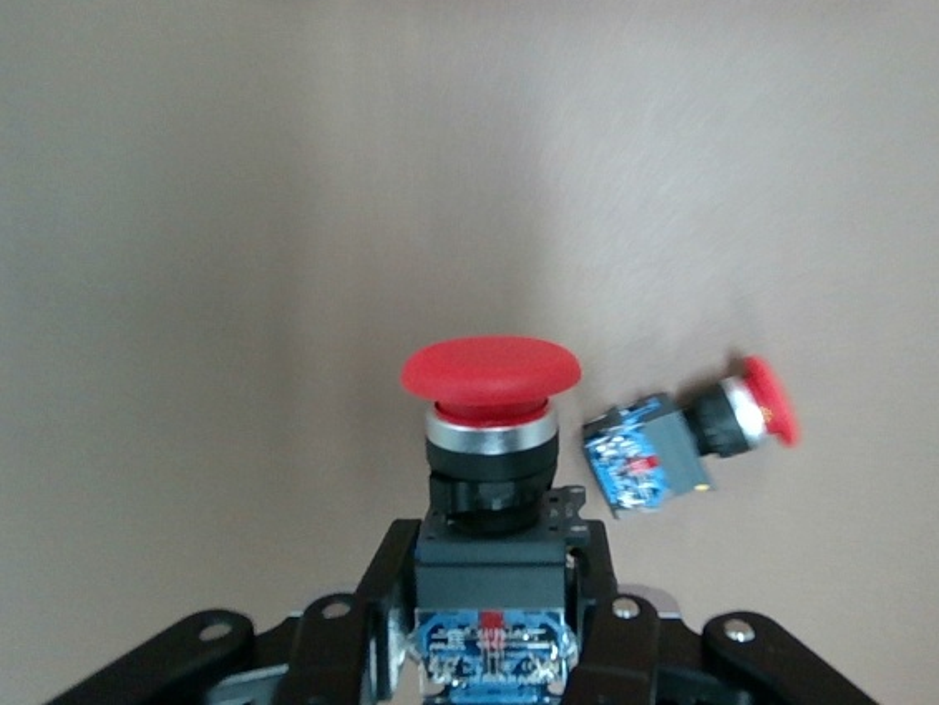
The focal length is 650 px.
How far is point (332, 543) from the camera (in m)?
0.276
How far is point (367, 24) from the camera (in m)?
0.248
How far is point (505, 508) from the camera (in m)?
0.133
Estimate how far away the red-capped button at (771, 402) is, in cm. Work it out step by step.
True size ≈ 3.5 cm
Edge pixels: (751, 357), (791, 444)
Size in pixels = √((791 − 751)² + (444 − 357)²) = 96 px
Depth = focal length × true size / size in pixels = 650 × 3.5 / 96 = 23.7 cm
